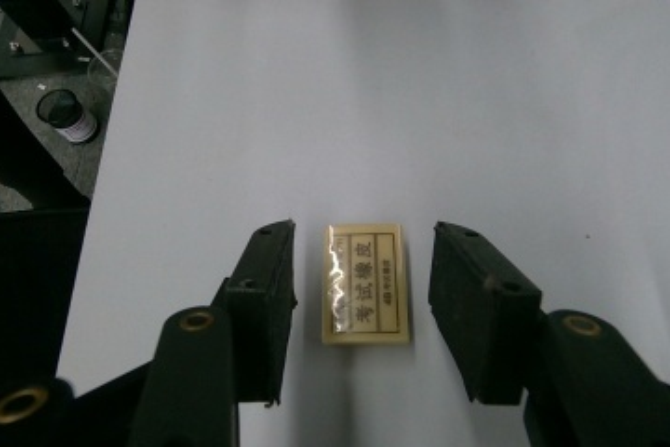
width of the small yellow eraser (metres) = 0.022
